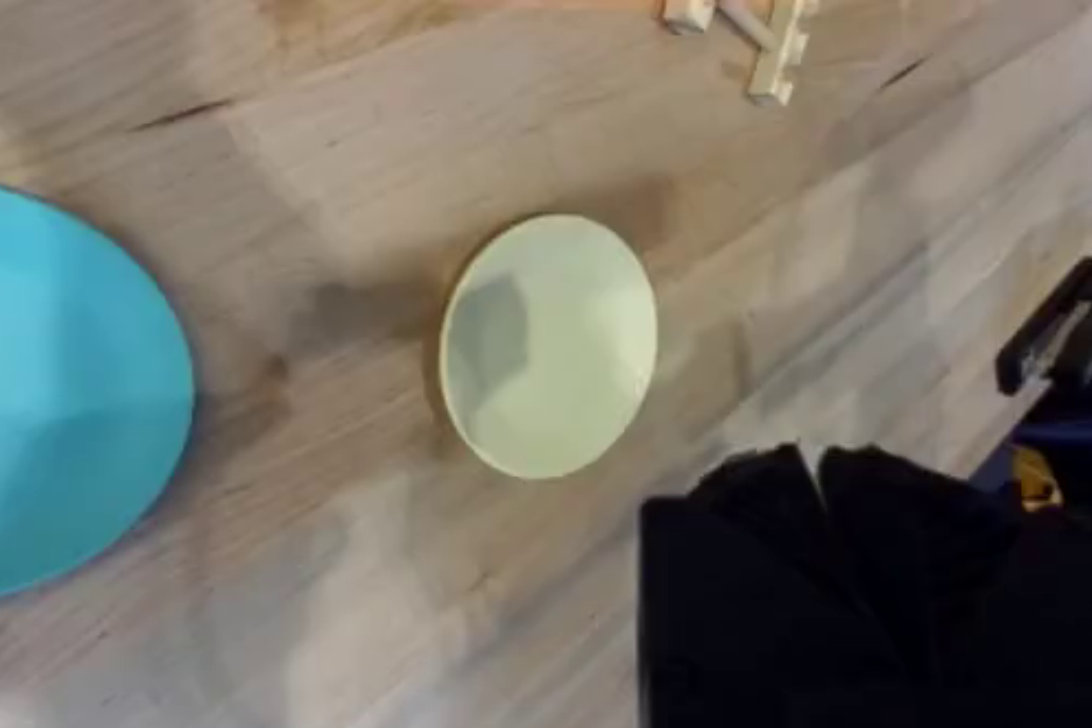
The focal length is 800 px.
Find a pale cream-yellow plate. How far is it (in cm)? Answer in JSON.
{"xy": [548, 354], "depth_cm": 35.2}
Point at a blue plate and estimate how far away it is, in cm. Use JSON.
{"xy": [56, 345], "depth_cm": 22.9}
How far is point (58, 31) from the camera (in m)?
0.22
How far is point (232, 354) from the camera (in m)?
0.27
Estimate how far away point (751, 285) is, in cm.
43.6
